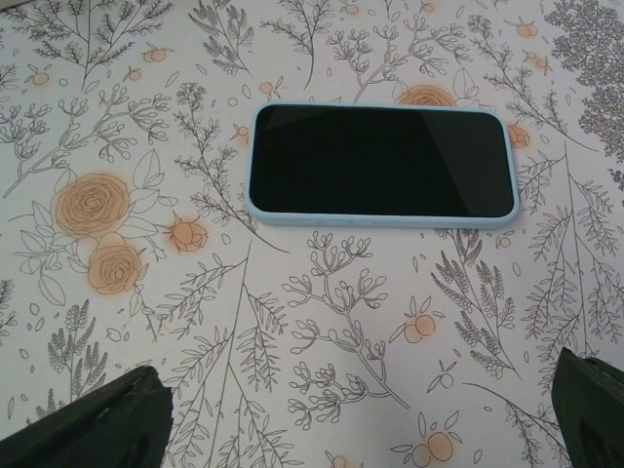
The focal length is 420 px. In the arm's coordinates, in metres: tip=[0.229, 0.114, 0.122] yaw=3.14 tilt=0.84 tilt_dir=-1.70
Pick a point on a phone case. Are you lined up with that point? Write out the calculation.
Phone case: at (266, 216)
Spot straight below the gripper: (340, 399)
Offset right in the image ≈ -0.041 m
Offset up in the image ≈ 0.090 m
Image right, in the arm's axes = (cos(yaw), sin(yaw)) = (cos(3.14), sin(3.14)) = (-1.000, 0.002)
Image up, in the arm's axes = (-sin(yaw), cos(yaw)) = (-0.002, -1.000)
Move = offset right × image right + offset up × image up = -0.041 × (-1.000, 0.002) + 0.090 × (-0.002, -1.000) = (0.041, -0.090) m
Goal = tip + move = (0.229, 0.114) + (0.041, -0.090) = (0.270, 0.024) m
Length of the move = √(0.041² + (-0.090)²) = 0.099 m
Lined up (within 0.02 m)? 0.099 ≥ 0.02, so no
